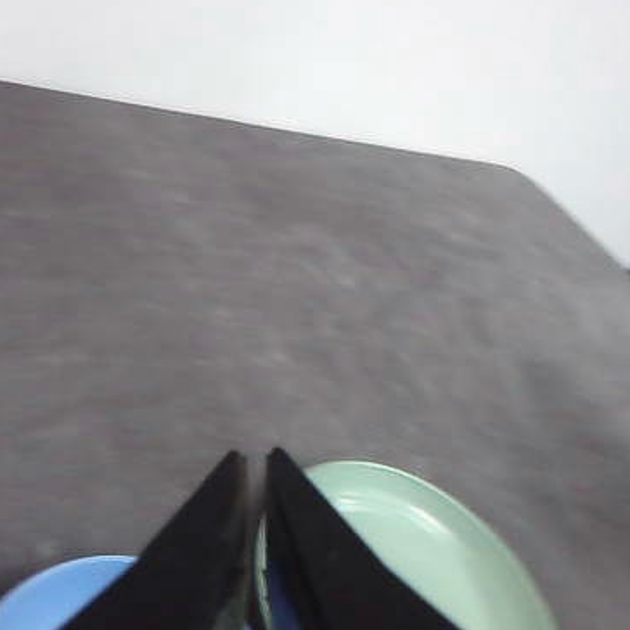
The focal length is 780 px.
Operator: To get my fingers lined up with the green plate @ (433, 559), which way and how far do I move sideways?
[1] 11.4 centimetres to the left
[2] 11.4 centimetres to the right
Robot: [2]
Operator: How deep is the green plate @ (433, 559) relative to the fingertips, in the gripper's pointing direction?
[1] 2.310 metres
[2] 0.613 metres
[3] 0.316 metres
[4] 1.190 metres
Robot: [3]
